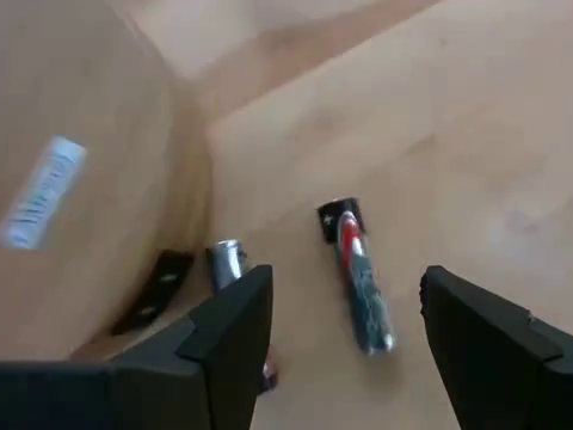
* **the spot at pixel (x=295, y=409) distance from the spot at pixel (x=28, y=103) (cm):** 13.6
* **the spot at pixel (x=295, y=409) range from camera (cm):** 13.6
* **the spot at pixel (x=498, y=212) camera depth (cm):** 13.7
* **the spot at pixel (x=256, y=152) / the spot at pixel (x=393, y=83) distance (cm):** 6.0
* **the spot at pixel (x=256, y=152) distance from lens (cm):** 15.2
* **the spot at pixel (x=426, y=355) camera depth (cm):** 13.3
